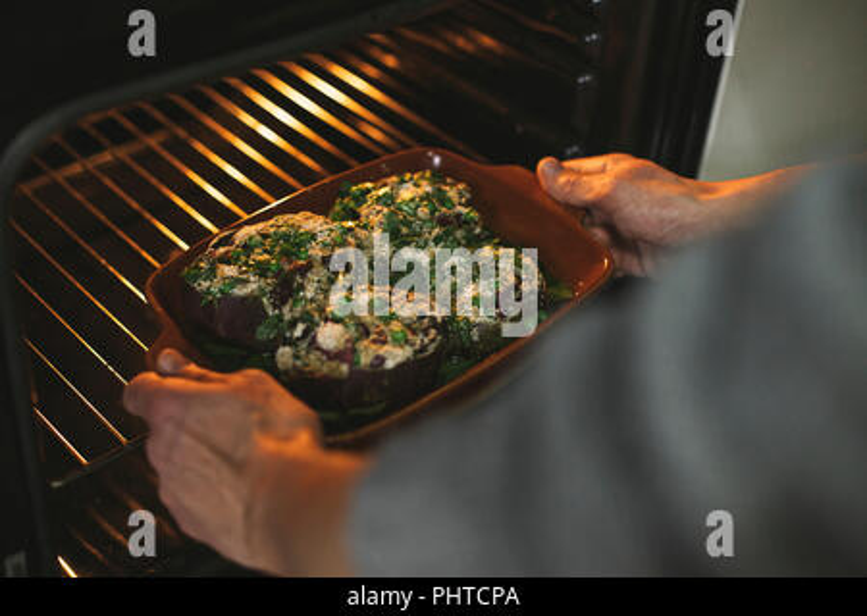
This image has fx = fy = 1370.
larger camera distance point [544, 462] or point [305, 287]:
point [305, 287]
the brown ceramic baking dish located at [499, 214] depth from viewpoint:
905 mm
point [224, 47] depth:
634 mm
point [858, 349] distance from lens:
625 mm
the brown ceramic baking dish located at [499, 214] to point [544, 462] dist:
293 mm
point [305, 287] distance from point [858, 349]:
332 mm
